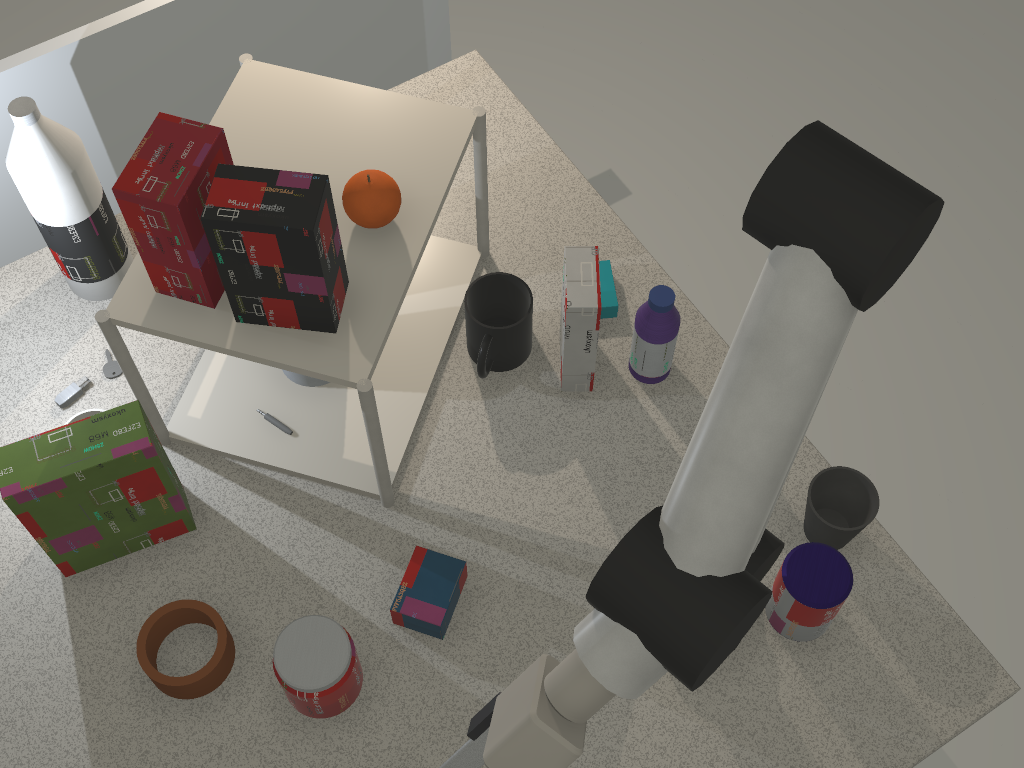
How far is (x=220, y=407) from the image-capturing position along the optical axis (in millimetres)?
1529

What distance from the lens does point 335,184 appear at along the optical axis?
1375 millimetres

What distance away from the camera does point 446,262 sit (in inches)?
64.49

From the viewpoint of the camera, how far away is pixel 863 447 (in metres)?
2.200

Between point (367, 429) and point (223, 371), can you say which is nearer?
point (367, 429)

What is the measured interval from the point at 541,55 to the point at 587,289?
139.5 centimetres

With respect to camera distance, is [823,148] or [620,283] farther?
[620,283]

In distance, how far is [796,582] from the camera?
4.302 ft

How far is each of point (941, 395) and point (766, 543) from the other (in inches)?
46.59

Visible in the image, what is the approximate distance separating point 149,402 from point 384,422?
0.894ft

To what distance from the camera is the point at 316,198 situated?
3.763 ft

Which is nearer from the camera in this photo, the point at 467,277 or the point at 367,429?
the point at 367,429

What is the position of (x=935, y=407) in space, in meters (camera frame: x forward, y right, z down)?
(2.240, 0.749, 0.042)

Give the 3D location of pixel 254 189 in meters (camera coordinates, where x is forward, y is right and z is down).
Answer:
(1.152, -0.234, -0.177)

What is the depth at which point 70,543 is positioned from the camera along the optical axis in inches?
54.10

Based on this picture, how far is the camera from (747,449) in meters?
0.786

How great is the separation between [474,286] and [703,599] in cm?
78.9
